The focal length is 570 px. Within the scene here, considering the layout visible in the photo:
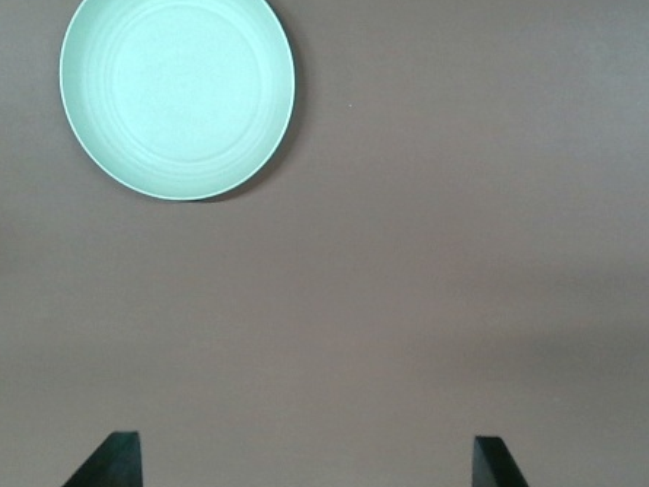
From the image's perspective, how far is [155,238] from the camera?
0.595 meters

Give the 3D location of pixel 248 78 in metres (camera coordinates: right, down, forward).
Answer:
(-0.074, -0.163, 0.559)

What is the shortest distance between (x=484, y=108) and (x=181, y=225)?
330 mm

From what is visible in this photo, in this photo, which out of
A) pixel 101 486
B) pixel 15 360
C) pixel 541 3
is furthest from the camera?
pixel 15 360

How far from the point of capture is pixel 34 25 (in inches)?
22.36

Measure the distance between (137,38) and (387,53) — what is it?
245 millimetres

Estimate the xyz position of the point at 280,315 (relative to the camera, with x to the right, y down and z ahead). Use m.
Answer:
(-0.046, 0.076, 0.599)

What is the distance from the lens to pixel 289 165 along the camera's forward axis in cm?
57.4

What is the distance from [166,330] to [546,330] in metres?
0.402

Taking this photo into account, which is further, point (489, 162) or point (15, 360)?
point (15, 360)

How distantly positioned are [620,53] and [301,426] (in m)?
0.504

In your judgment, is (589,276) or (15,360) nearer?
(589,276)

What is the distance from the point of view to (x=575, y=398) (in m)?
0.592

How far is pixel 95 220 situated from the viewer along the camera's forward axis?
597 mm

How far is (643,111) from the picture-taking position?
542 mm

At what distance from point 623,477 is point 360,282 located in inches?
14.30

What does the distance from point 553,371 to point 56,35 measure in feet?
2.017

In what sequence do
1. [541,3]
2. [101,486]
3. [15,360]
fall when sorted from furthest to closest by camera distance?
[15,360] → [541,3] → [101,486]

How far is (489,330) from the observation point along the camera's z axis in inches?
23.11

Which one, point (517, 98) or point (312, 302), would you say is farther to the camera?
point (312, 302)

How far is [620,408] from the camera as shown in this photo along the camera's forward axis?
591mm

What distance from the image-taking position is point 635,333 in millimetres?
577

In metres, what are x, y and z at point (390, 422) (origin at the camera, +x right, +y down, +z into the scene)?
(0.072, 0.194, 0.611)
